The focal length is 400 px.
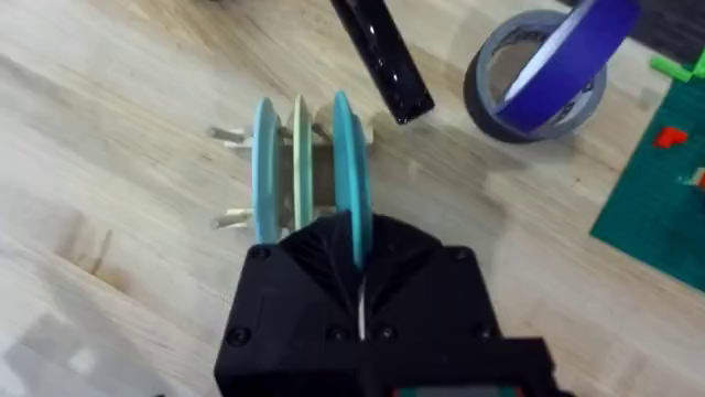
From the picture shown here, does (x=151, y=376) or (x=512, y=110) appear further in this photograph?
(x=151, y=376)

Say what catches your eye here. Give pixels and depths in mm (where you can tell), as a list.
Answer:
- dish rack (236, 220): 340 mm
- paler blue plate (264, 165): 236 mm
- bright-turquoise plate (351, 154)
- cream plate (300, 149): 233 mm

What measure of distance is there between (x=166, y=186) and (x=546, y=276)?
0.340 meters

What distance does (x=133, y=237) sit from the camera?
364mm

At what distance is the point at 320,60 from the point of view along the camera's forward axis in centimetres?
35.0

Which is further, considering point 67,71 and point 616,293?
point 67,71

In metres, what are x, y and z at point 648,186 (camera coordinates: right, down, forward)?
(0.239, -0.005, 0.331)

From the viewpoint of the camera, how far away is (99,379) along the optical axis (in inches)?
14.57

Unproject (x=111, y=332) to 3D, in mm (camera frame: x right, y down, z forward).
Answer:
(-225, 128, 368)

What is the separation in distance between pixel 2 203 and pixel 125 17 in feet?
0.676

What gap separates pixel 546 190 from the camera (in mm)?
340

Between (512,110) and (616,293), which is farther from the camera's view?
(616,293)

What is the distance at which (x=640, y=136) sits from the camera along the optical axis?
33.3 centimetres

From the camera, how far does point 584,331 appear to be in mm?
340

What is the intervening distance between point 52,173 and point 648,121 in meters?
0.523

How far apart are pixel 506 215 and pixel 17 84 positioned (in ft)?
1.491

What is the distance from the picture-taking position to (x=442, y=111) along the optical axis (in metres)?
0.344

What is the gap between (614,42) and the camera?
0.211 metres
